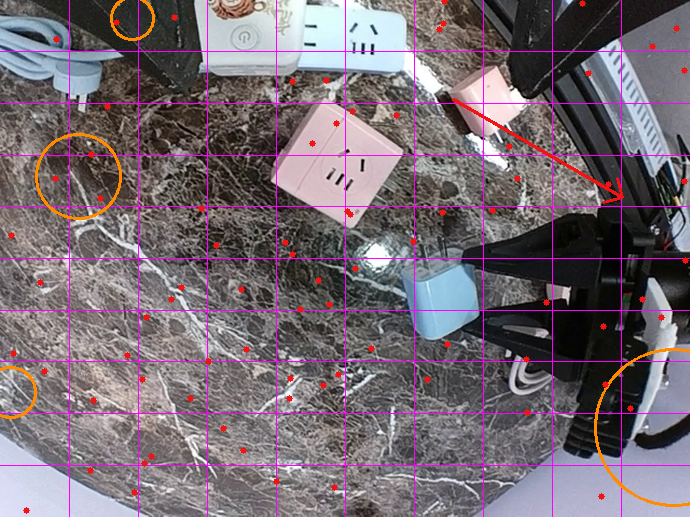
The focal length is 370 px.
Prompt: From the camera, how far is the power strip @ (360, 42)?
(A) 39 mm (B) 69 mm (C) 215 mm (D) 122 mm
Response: C

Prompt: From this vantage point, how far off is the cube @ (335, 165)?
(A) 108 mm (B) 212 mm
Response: B

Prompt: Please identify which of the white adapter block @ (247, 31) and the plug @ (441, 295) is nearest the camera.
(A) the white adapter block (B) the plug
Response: A

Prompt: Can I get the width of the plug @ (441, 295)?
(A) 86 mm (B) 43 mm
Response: B

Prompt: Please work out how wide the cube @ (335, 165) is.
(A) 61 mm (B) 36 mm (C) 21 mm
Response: A

